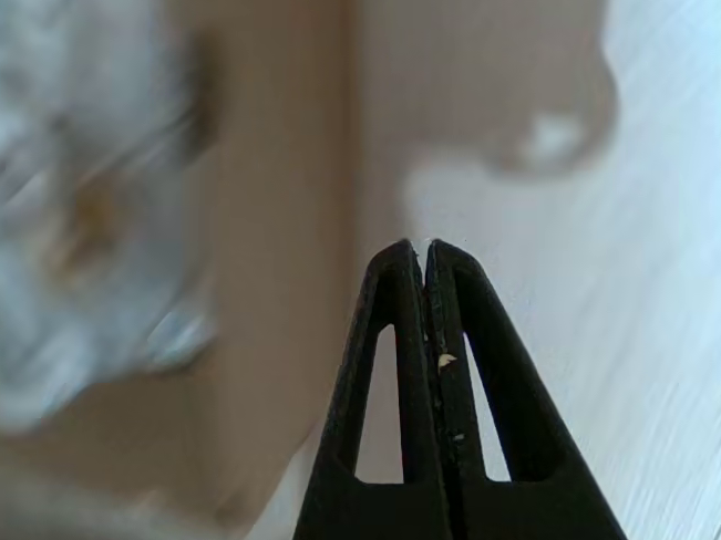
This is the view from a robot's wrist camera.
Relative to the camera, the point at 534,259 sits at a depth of 26.5 cm.
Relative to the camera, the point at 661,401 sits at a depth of 28.0 cm.
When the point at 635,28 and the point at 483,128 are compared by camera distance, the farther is the point at 483,128.
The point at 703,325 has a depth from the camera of 25.7 cm.
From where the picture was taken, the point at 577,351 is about 28.0 cm away.
